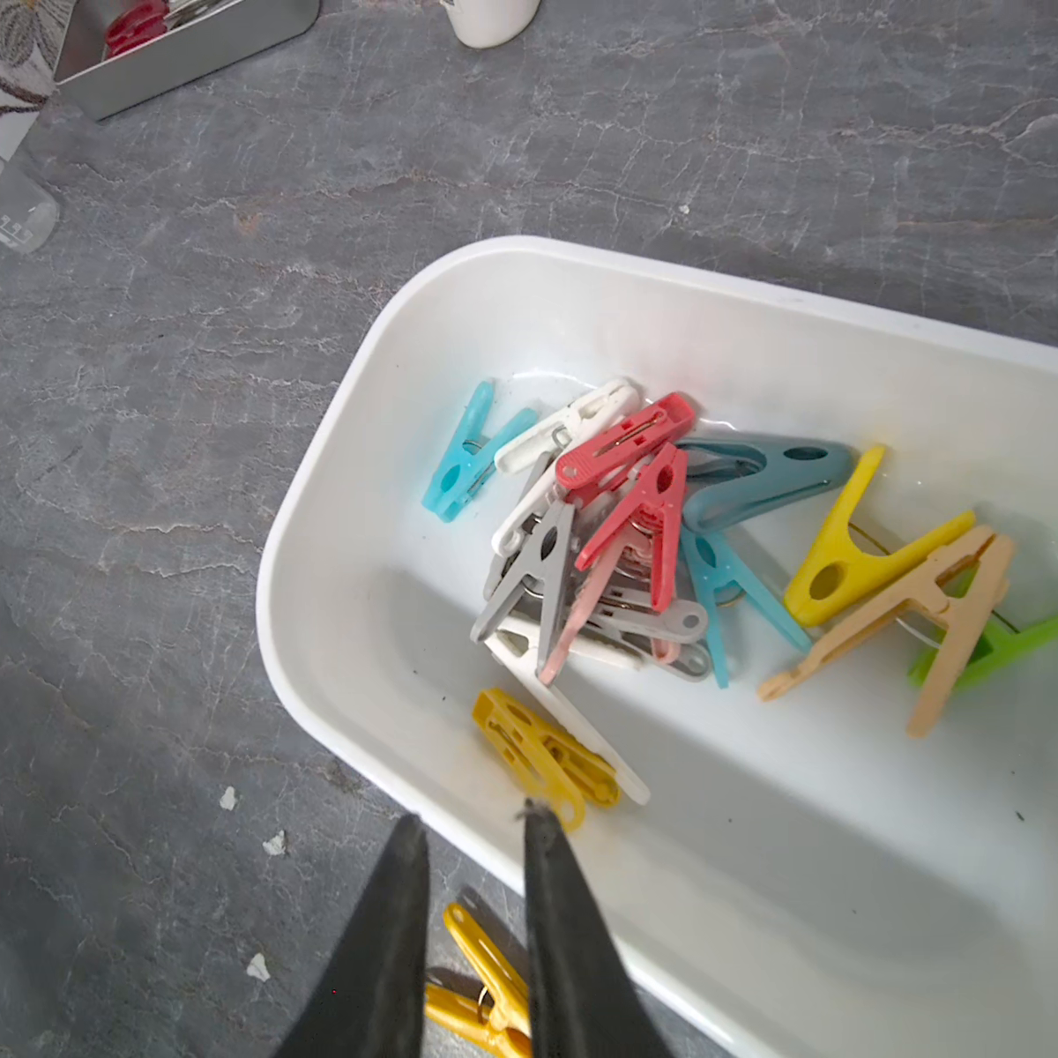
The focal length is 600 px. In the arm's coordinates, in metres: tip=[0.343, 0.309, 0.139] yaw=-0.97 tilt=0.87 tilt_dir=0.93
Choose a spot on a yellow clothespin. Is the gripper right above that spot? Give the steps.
Yellow clothespin: at (543, 753)
Going straight down, the gripper lands at: (587, 797)
Offset right in the picture ≈ -0.012 m
Offset up in the picture ≈ 0.012 m
Picture right, in the arm's axes = (cos(yaw), sin(yaw)) = (cos(-0.97), sin(-0.97)) = (0.565, -0.825)
Picture up, in the arm's axes = (-sin(yaw), cos(yaw)) = (0.825, 0.565)
Move = offset right × picture right + offset up × picture up = -0.012 × (0.565, -0.825) + 0.012 × (0.825, 0.565) = (0.003, 0.017) m
Goal = tip + move = (0.343, 0.309) + (0.003, 0.017) = (0.346, 0.326) m
Length of the move = √(0.003² + 0.017²) = 0.017 m
Lined up (within 0.02 m)? 0.017 < 0.02, so yes
